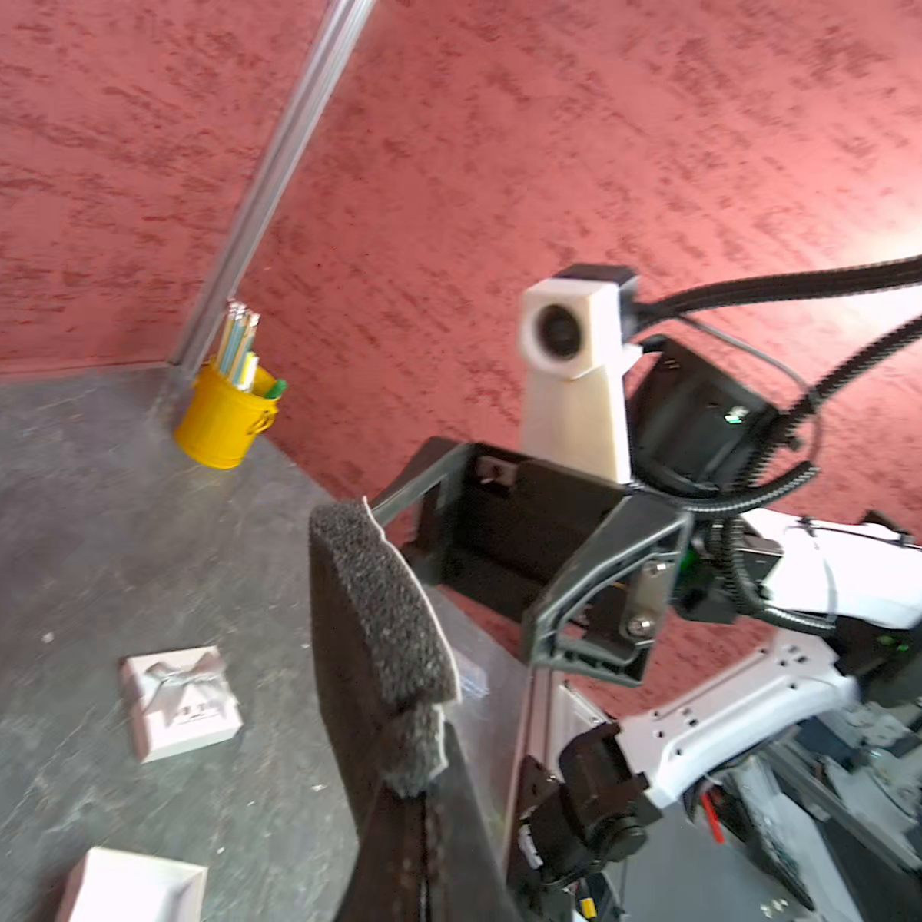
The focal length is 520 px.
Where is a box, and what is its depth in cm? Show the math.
Position in the image: (185, 705)
Endpoints: (168, 652), (192, 749)
Span in pixels = sqrt((192 - 168)^2 + (749 - 652)^2) = 100 px
Actual span ≈ 7.6 cm
Depth = focal length * actual span / span in pixels = 520 * 7.6 / 100 = 39.5 cm
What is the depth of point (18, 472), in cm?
50.3
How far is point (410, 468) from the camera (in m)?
0.23
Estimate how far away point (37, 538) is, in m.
0.46
